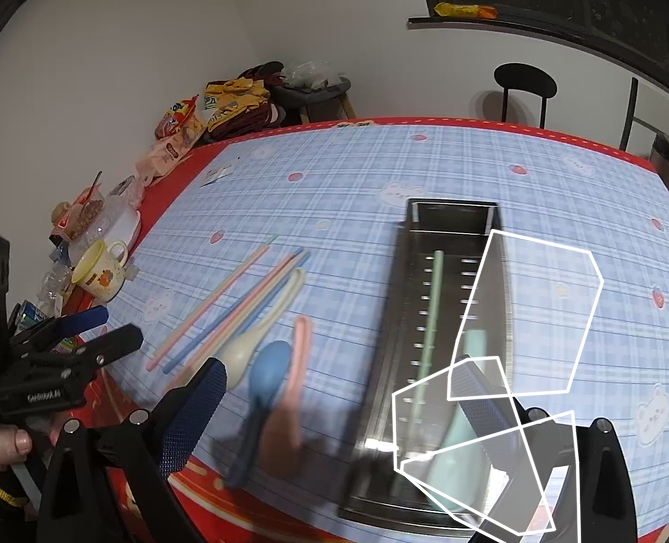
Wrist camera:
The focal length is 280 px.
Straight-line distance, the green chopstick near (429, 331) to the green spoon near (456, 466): 4.6 inches.
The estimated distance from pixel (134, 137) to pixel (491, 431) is 41.1 inches.
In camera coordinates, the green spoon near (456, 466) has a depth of 5.7 inches.
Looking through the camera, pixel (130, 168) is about 26.7 inches away.
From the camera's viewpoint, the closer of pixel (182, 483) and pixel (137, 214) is pixel (182, 483).
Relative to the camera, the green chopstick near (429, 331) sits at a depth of 8.8 inches.
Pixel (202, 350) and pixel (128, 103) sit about 35.1 inches from each other.
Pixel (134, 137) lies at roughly 25.8 inches from the camera.
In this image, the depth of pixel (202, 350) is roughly 10.7 inches.
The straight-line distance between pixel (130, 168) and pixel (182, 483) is 35.2 inches.
